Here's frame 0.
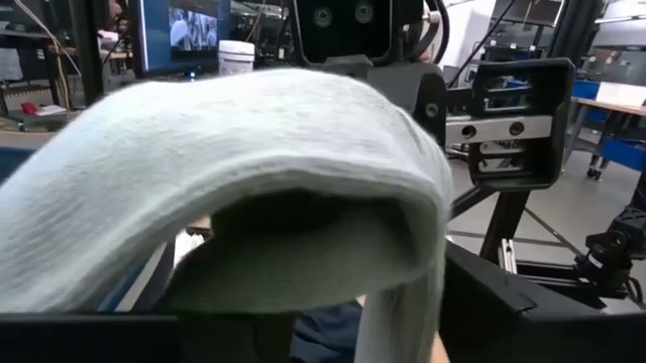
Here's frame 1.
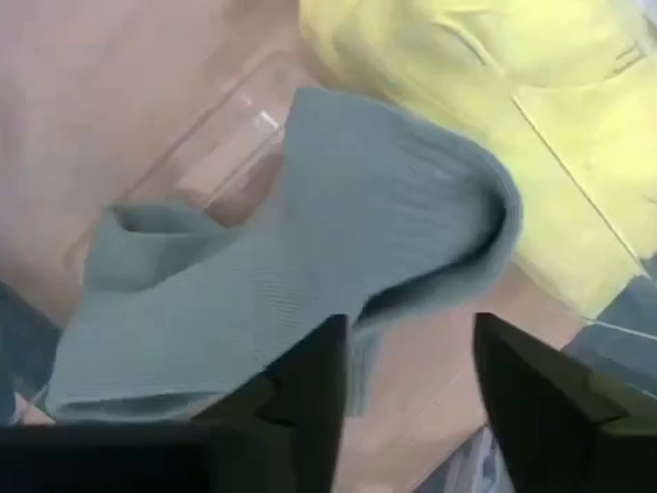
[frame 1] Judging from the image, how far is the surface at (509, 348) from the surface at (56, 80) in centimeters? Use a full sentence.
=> The surface at (56, 80) lies at a distance from the surface at (509, 348) of about 20.8 centimetres.
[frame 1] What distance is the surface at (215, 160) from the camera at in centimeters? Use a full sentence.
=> Relative to the camera, the surface at (215, 160) sits at a depth of 20.5 centimetres.
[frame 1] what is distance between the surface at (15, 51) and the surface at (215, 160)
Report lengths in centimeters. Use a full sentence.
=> The direct distance between the surface at (15, 51) and the surface at (215, 160) works out to 8.9 centimetres.
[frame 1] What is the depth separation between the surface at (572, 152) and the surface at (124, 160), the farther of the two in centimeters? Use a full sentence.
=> The distance from the camera to the surface at (124, 160) minus the distance to the surface at (572, 152) comes out to 3.8 centimetres.
